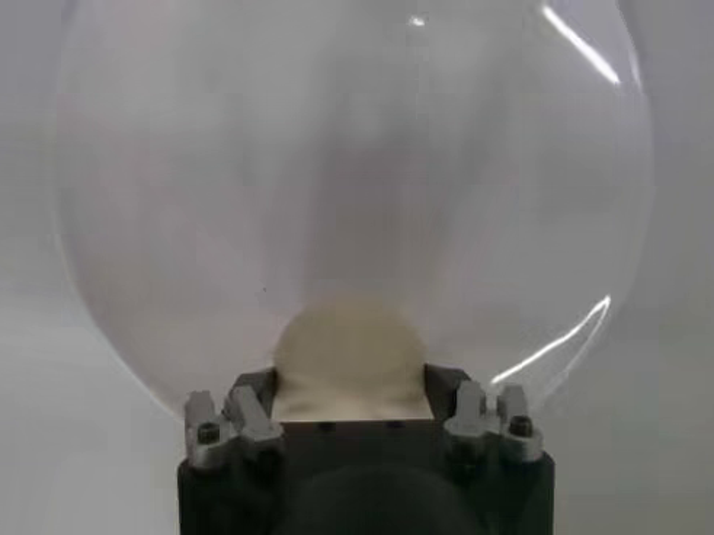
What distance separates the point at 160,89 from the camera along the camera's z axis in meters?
0.249

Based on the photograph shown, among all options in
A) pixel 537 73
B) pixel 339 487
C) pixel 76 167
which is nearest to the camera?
pixel 339 487

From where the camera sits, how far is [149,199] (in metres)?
0.255

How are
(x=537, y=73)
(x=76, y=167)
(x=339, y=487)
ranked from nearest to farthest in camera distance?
(x=339, y=487)
(x=76, y=167)
(x=537, y=73)

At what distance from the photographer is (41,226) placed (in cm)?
25.7

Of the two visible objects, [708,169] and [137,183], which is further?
[708,169]

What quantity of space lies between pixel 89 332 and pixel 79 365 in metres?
0.020

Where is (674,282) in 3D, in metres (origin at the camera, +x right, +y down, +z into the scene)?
(0.197, 0.010, 0.304)

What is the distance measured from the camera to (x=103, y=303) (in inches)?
9.58

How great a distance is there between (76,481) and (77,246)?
0.142 meters

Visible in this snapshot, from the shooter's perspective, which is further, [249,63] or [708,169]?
[708,169]

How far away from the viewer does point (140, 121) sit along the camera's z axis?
24.8 cm

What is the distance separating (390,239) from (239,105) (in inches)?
4.39

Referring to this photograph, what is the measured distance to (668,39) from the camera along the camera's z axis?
0.945 ft

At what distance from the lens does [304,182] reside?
0.269 m

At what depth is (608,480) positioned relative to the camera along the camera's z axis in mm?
308

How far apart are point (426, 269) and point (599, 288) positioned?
3.89 inches

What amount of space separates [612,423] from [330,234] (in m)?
0.216

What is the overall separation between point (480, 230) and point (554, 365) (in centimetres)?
9.5

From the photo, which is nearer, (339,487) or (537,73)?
(339,487)

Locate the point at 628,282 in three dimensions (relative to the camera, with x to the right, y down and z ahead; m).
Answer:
(0.166, 0.009, 0.298)

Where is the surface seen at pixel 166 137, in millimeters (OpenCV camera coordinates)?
(-102, -70, 254)

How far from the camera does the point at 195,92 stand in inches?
9.99
